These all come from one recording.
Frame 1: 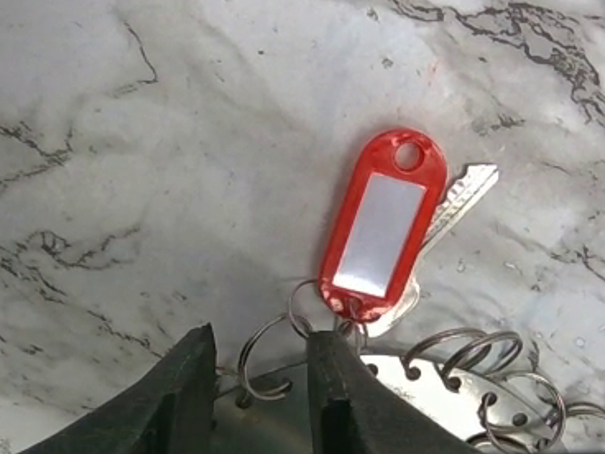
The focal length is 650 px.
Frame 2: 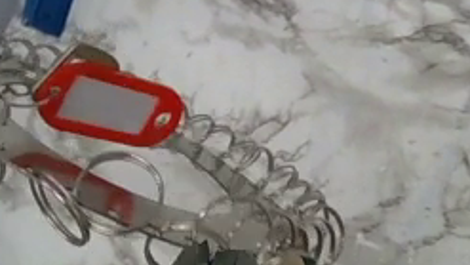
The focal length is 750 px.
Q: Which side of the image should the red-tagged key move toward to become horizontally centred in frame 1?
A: left
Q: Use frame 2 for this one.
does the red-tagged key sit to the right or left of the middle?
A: left
